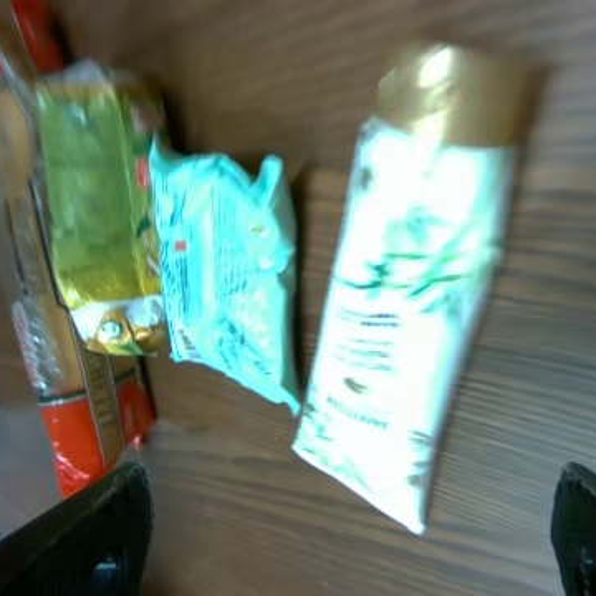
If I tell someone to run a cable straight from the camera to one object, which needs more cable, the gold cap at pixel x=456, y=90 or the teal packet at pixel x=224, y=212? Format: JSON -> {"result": "the teal packet"}
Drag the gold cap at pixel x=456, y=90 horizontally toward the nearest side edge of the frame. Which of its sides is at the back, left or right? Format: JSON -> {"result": "left"}
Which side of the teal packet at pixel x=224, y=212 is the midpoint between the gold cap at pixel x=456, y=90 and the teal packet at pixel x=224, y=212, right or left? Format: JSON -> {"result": "right"}
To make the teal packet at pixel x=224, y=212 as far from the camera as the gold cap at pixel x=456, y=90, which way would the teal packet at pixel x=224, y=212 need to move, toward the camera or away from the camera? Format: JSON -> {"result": "toward the camera"}
